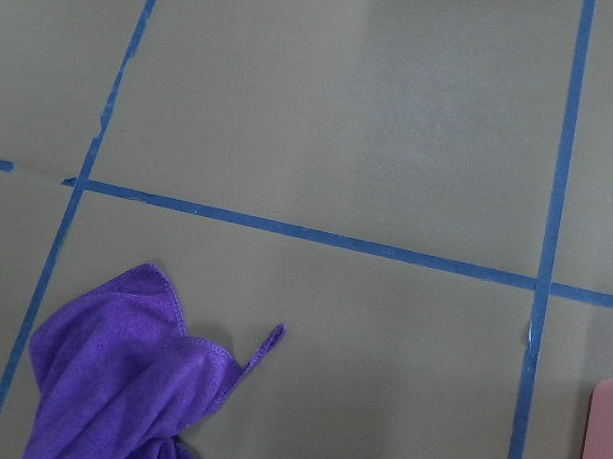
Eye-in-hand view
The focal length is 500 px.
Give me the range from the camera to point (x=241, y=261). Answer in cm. about 41.2 cm
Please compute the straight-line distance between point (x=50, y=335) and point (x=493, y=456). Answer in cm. about 35.0 cm
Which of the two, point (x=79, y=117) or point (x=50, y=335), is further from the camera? point (x=79, y=117)
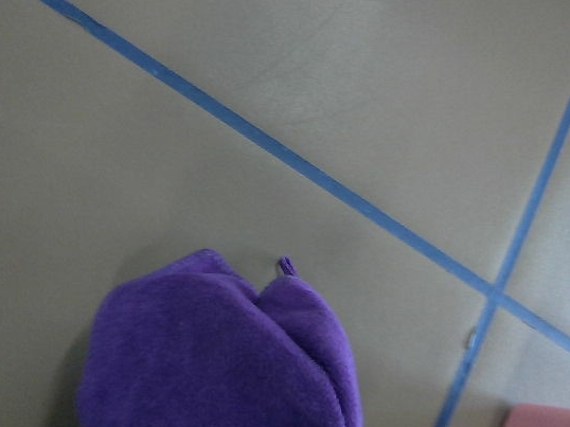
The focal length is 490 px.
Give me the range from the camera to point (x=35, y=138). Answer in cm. about 28.6 cm
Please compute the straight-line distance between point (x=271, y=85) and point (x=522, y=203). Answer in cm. about 21.4 cm
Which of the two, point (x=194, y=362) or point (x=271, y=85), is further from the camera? point (x=271, y=85)
